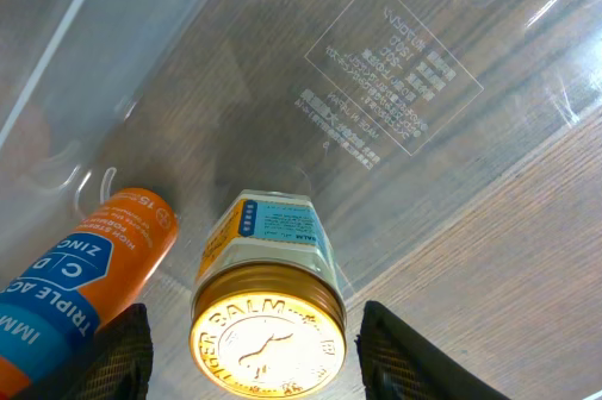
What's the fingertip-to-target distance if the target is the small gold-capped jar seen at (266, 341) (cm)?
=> Distance from the claw tips to the small gold-capped jar seen at (266, 341) is estimated at 0.7 centimetres.
